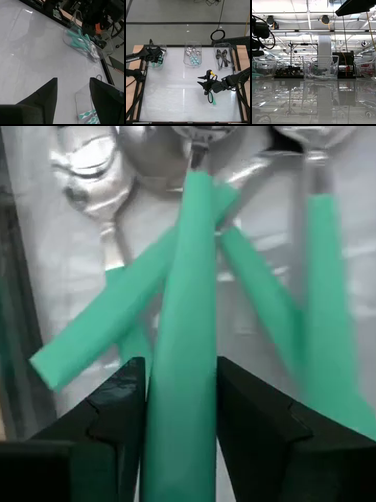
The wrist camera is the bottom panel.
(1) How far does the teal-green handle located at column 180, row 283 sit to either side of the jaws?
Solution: Right by 0.1cm.
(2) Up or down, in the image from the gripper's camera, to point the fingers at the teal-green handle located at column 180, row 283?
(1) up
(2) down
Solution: 1
